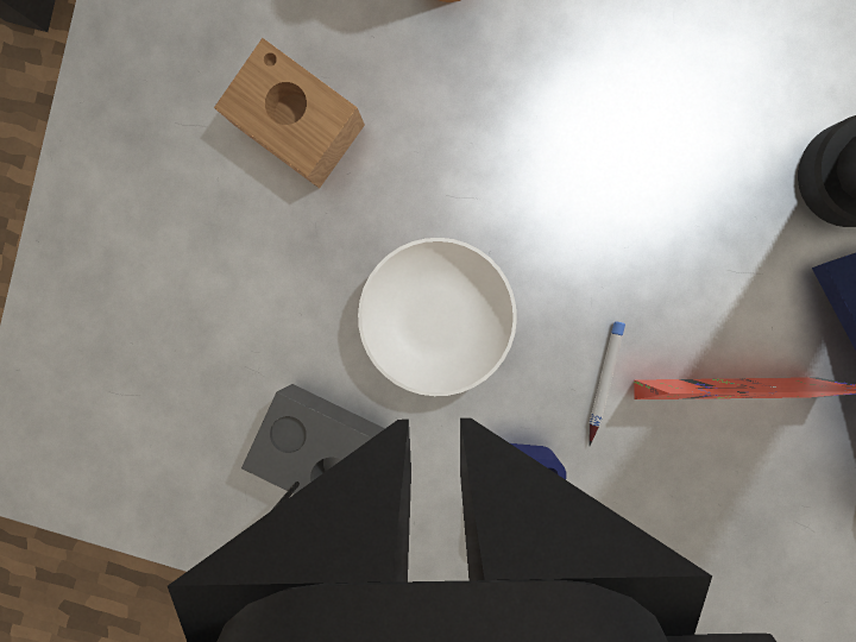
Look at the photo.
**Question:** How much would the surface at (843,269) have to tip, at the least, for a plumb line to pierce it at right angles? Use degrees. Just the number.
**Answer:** 12

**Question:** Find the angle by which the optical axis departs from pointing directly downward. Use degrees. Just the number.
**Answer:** 3

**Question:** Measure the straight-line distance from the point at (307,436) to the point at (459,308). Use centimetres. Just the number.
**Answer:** 16.8

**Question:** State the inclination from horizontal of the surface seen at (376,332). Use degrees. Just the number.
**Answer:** 52

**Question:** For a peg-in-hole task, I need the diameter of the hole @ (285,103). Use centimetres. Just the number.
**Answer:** 3.5

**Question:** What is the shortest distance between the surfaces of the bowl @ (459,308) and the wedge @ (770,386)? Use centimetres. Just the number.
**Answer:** 11.7

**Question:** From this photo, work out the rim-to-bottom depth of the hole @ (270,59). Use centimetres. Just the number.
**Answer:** 0.7

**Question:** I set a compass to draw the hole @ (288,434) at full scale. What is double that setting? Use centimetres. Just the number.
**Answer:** 3.1

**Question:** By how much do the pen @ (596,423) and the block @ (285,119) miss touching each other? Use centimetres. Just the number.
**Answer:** 27.9

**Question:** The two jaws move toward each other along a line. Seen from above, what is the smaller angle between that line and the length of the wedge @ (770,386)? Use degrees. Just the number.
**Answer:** 0

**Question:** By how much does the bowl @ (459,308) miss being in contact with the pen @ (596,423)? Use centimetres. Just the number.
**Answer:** 9.1

